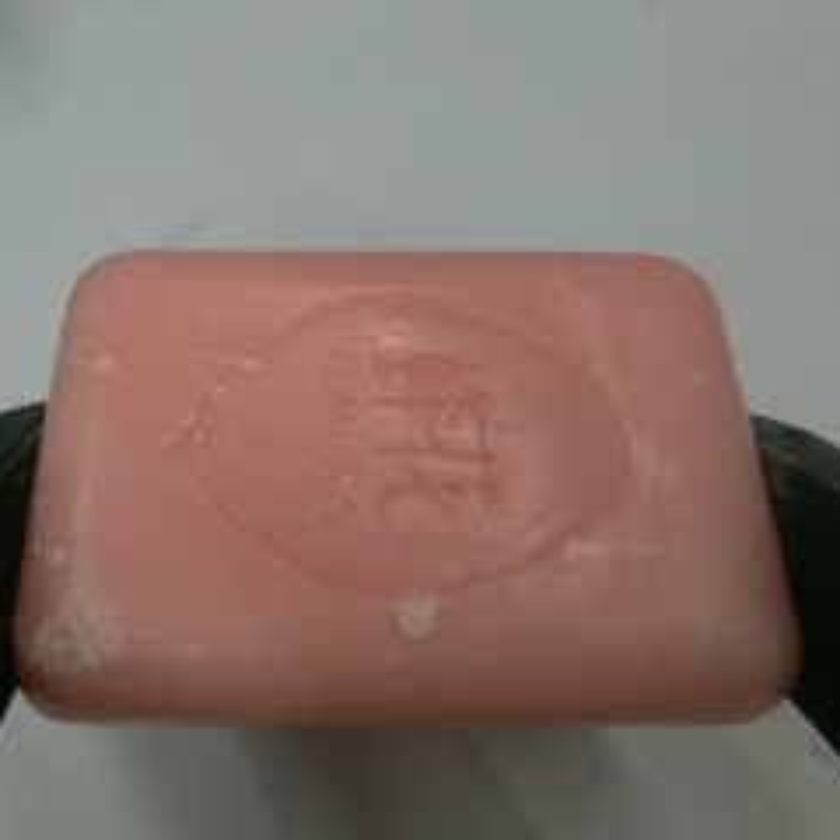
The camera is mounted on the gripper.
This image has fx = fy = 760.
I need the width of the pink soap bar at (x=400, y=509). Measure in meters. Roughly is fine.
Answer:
0.05 meters
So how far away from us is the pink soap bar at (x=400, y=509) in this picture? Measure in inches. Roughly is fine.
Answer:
3 inches
